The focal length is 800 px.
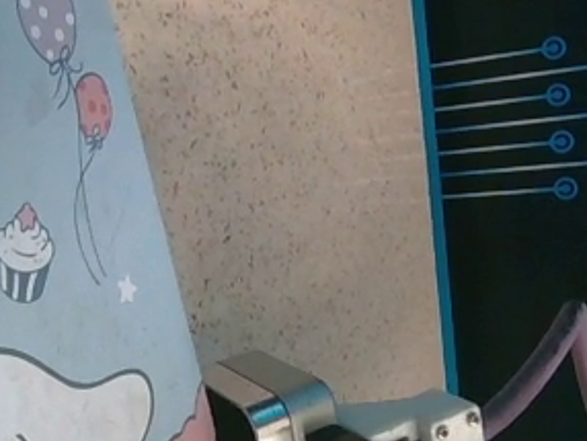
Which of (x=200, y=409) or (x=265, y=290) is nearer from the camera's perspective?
(x=200, y=409)

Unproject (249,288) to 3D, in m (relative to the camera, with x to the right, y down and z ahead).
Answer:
(-0.020, 0.030, 0.362)

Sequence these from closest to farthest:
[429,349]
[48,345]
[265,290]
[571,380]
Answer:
[48,345] < [265,290] < [429,349] < [571,380]

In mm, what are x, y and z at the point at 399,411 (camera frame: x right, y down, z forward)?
(27, 49, 212)

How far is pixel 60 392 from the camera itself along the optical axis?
0.14 m

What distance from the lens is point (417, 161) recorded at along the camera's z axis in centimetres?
60.6

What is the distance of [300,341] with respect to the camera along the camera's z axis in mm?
409

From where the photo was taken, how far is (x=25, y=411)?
0.13m

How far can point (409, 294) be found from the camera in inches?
22.51

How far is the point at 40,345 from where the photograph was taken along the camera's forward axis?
136 millimetres

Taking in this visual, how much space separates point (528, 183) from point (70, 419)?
57.4cm

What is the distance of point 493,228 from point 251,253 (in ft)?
1.19

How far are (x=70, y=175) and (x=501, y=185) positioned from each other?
56.9cm

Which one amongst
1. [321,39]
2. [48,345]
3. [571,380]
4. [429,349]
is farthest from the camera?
[571,380]

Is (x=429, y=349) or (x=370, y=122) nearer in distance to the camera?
(x=370, y=122)

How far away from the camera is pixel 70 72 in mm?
146

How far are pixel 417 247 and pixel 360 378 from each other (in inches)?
5.70

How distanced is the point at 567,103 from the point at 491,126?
0.06 metres

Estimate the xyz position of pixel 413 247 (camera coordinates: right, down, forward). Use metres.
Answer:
(0.084, 0.019, 0.583)

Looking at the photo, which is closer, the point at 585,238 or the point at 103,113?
the point at 103,113

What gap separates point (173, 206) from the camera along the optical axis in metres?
0.31

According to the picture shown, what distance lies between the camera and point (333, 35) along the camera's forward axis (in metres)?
0.47

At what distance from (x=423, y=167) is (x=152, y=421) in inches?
18.88
